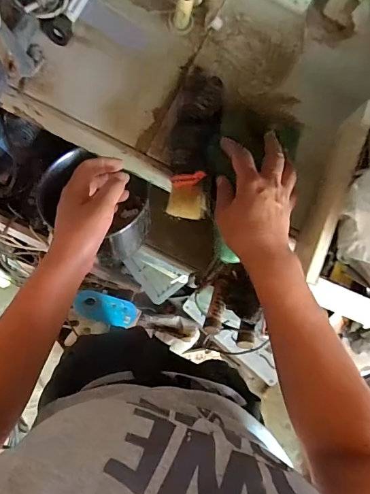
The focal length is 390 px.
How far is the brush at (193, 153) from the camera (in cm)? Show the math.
Edges: (204, 71), (180, 219)
Actual size across the view ~ 18.7 cm
Size in pixels = sqrt((204 - 180)**2 + (219 - 71)**2) = 150 px
Depth = focal length * actual size / size in pixels = 390 * 18.7 / 150 = 48.6 cm
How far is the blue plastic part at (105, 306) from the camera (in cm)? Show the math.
Edges: (74, 300), (137, 319)
Actual size across the view ~ 18.6 cm
Size in pixels = sqrt((137 - 74)**2 + (319 - 300)**2) = 66 px
Depth = focal length * actual size / size in pixels = 390 * 18.6 / 66 = 109.9 cm
